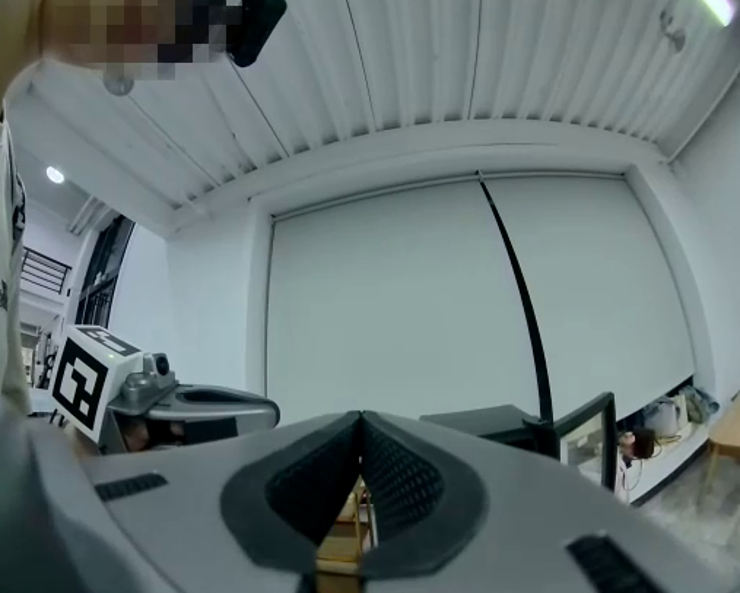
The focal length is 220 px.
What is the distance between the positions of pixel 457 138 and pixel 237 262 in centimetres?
195.3

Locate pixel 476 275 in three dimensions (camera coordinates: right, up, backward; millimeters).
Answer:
(709, 143, -1398)

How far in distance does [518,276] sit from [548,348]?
1.645 ft

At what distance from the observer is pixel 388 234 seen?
158.3 centimetres

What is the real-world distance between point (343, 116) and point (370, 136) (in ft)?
0.858

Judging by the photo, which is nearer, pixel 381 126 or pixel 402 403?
pixel 402 403

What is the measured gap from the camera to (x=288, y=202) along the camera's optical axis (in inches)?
68.30

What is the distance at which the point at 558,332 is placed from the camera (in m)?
1.181

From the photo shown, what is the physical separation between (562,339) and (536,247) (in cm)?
66.0

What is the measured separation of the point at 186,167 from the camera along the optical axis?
56.40 inches

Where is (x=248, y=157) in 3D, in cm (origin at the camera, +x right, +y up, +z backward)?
(-100.2, 118.1, -154.0)

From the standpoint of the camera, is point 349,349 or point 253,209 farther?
point 253,209

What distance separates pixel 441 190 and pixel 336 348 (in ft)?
4.732

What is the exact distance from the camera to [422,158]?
59.35 inches

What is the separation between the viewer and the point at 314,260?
5.277 feet

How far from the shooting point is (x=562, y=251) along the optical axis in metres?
1.328

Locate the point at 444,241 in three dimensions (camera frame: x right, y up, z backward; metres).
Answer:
(0.524, 0.387, -1.503)

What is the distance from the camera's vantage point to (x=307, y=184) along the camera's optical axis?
5.319 feet

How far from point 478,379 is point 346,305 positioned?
94.4cm

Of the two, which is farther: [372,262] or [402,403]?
[372,262]

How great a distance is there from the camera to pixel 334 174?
5.217 ft
